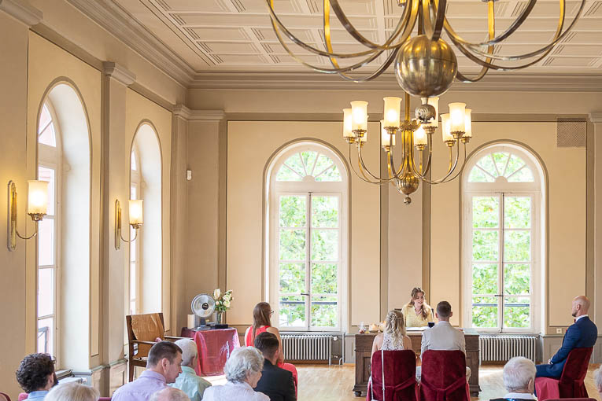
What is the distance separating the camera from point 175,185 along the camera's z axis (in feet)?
37.0

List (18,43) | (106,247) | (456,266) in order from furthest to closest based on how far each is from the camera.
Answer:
(456,266), (106,247), (18,43)

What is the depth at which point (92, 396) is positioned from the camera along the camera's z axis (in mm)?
3236

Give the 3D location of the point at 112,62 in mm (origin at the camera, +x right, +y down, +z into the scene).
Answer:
(-2015, -1489, 8703)

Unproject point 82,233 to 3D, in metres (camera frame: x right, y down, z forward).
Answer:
(-2.20, 0.35, 8.12)

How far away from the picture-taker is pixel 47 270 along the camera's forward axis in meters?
7.84

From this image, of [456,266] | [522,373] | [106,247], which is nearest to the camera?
[522,373]

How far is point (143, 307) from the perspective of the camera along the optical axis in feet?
34.3

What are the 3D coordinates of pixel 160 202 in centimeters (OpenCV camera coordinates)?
(-188, 4, 1069)

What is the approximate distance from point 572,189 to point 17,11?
784cm

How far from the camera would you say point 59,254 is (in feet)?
26.4

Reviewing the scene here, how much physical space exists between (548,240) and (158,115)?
5.83m

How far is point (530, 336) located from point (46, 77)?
7.52m

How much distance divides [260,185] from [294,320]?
212 centimetres

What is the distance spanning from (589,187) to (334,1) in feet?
30.7

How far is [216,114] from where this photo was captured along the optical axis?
38.5 feet

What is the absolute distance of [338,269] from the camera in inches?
458

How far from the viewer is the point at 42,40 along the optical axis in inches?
283

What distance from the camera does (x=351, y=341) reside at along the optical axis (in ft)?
37.0

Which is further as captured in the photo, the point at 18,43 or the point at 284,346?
the point at 284,346

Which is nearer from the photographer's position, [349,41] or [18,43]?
[18,43]

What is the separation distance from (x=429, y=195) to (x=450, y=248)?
86cm

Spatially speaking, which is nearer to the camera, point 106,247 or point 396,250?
point 106,247
